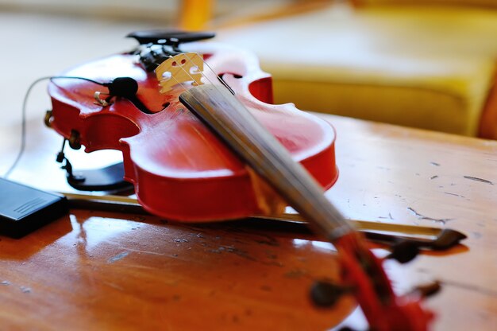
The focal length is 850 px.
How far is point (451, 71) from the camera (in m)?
1.04
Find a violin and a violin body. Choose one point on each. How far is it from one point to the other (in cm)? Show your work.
Violin: pixel (220, 152), depth ~ 61.4 cm
Violin body: pixel (182, 138), depth ~ 64.3 cm
Gap across the image ~ 3.2 cm
Depth gap = 64.3 - 61.4 = 2.9 cm
Total distance = sqrt(gap across the image**2 + depth gap**2) = sqrt(3.2**2 + 2.9**2) = 4.3 cm
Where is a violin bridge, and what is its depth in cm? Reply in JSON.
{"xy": [179, 71], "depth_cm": 74.1}
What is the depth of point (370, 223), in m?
0.68
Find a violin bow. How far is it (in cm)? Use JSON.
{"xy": [297, 223], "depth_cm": 68.3}
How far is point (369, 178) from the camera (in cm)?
77.2
